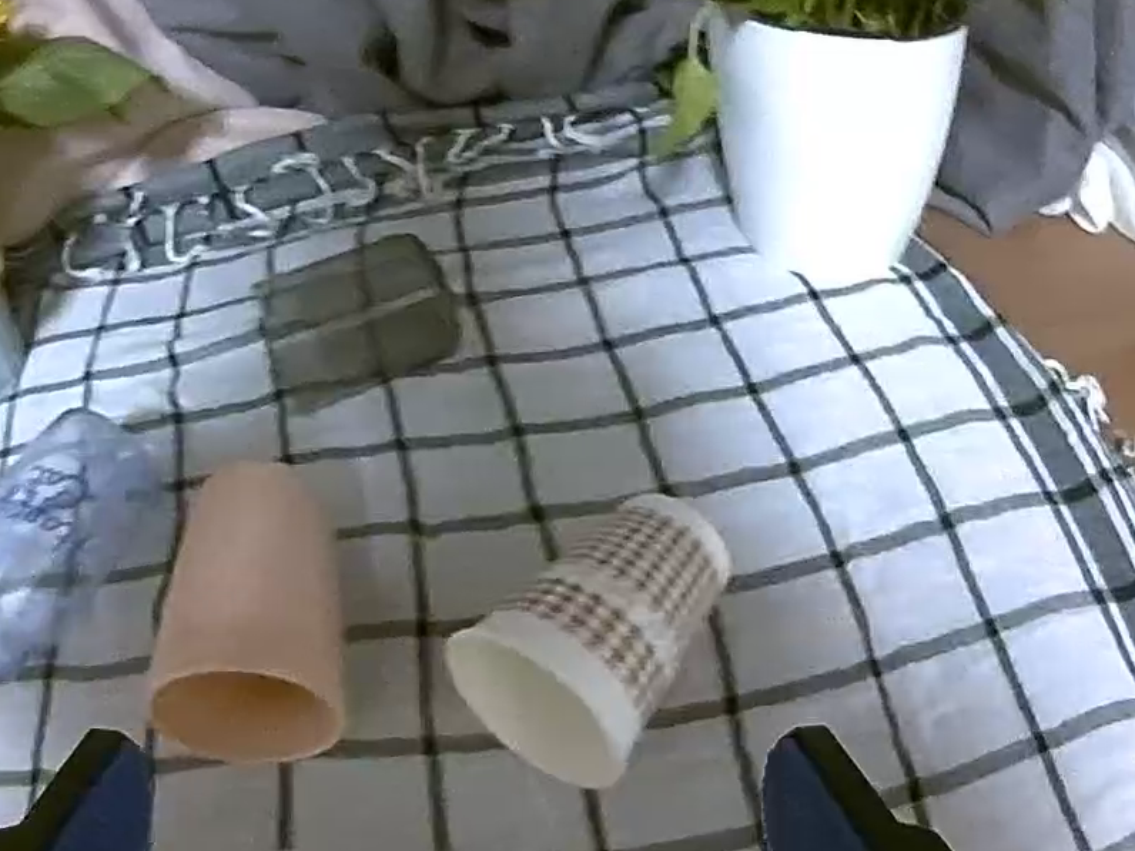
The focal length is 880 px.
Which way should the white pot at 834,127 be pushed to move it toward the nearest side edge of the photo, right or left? right
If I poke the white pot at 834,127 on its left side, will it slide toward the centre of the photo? no
